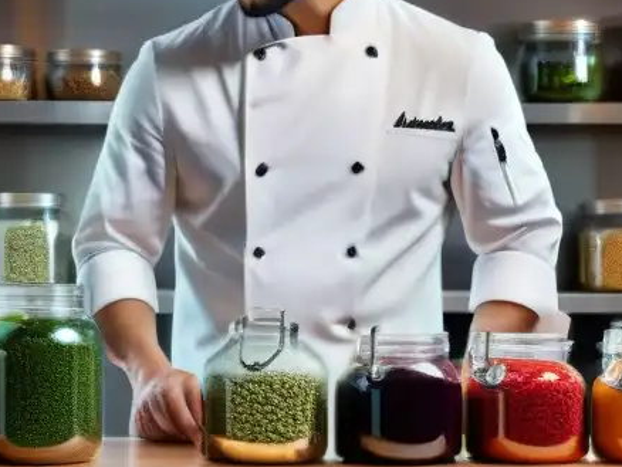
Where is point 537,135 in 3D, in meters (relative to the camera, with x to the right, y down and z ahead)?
(0.44, -0.19, 3.06)

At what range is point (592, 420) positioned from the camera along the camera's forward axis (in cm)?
133

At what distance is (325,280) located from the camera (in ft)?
7.37

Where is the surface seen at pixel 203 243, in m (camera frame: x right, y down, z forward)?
(-0.16, 0.01, 2.30)

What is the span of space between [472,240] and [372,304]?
0.56 feet

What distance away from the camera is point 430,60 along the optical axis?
7.57ft

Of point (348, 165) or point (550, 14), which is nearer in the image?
point (348, 165)

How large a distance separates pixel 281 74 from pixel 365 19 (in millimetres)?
156

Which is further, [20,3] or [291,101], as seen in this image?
[20,3]

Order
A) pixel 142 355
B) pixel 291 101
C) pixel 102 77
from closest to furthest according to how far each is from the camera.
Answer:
pixel 142 355 < pixel 291 101 < pixel 102 77

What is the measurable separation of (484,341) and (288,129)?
0.96 m

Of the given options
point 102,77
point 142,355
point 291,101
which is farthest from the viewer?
point 102,77

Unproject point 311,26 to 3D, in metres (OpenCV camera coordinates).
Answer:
(0.00, -0.30, 2.26)

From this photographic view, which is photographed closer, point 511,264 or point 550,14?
point 511,264

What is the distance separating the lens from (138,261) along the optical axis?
2.02 meters

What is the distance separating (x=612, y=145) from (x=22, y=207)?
1152mm

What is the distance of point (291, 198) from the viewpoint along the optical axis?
7.32ft

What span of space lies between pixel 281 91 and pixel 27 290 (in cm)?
100

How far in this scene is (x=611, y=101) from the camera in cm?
300

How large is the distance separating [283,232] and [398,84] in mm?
279

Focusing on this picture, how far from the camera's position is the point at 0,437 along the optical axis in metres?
1.26

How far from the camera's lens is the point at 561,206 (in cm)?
307

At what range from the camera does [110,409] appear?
3016 mm
